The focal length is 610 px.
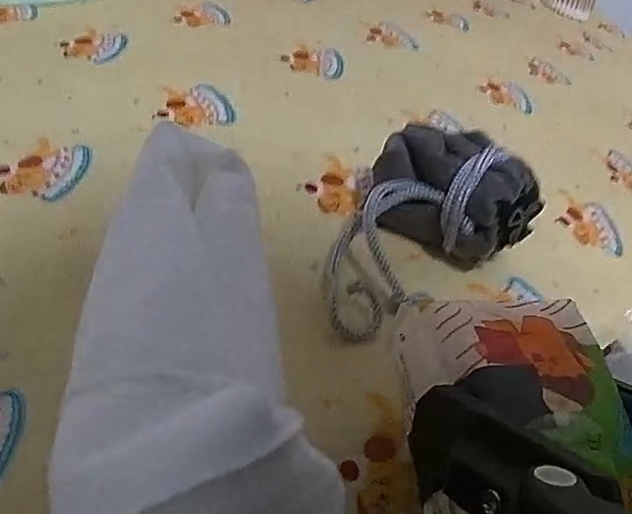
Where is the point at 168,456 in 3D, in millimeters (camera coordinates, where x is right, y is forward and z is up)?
(-14, 57, -20)

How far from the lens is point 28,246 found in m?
0.180

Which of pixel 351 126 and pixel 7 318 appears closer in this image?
pixel 7 318

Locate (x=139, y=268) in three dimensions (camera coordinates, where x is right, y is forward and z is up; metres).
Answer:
(-0.022, 0.075, -0.001)

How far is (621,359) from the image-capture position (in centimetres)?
16.1

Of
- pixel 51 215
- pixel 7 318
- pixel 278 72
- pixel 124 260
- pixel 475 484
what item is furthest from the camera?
pixel 278 72

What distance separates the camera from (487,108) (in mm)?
318

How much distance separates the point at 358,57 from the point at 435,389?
0.822 ft

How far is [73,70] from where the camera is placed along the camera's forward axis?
0.269m

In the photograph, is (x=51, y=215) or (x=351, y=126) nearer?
(x=51, y=215)

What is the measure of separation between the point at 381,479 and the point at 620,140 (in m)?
0.290

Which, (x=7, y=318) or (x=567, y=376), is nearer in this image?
(x=567, y=376)

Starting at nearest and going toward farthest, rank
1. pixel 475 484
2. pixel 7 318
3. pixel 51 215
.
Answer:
pixel 475 484, pixel 7 318, pixel 51 215

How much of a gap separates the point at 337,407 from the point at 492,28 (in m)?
0.371

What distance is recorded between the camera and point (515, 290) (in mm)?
213

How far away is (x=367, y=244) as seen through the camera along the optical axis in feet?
0.699

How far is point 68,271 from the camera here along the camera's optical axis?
0.175m

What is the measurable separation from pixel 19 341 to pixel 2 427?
0.093 feet

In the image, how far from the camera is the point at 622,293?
22.9 cm

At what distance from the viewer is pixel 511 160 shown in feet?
0.663

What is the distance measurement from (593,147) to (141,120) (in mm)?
245

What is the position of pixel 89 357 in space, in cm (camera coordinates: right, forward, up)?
(-2.6, 6.5, -1.1)

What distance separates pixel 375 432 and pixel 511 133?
204mm
